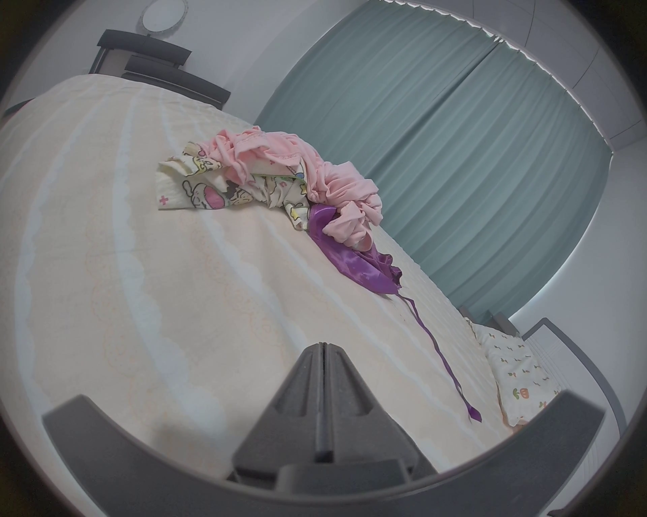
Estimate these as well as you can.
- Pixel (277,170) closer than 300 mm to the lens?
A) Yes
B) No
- A) Yes
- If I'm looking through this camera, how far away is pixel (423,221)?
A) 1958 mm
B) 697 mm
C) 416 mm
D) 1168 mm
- D) 1168 mm
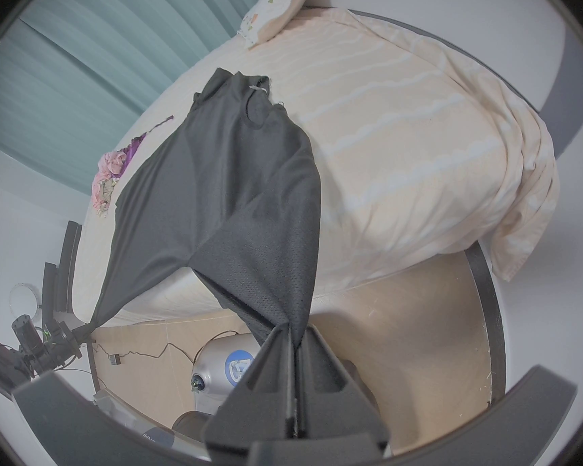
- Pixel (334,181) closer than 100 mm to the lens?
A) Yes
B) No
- B) No
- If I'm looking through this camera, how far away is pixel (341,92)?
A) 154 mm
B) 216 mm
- B) 216 mm
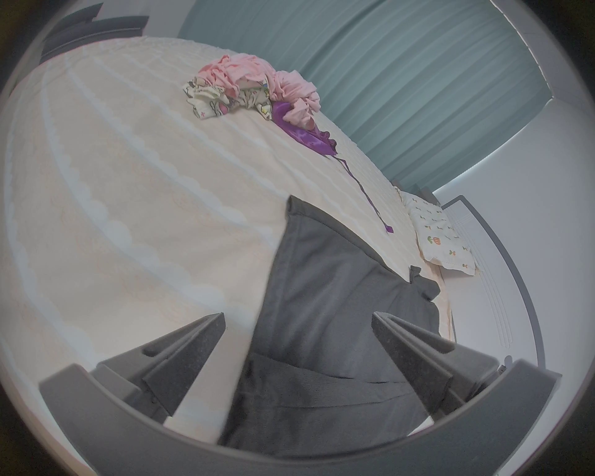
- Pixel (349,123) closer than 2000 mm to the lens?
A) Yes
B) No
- A) Yes
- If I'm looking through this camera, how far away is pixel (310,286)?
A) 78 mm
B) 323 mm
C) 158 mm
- C) 158 mm
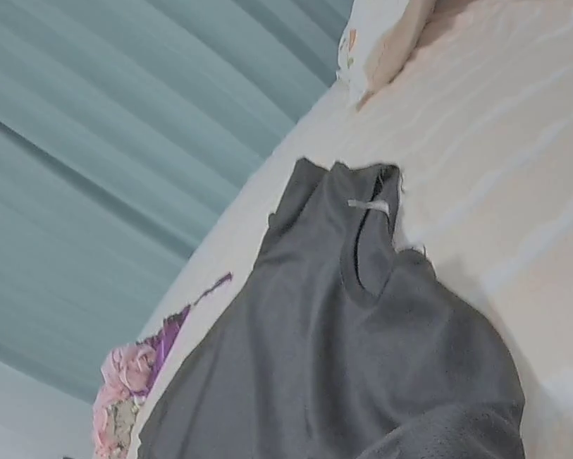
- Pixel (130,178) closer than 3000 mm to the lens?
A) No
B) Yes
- B) Yes
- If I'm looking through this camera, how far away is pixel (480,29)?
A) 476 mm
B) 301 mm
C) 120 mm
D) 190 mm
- A) 476 mm
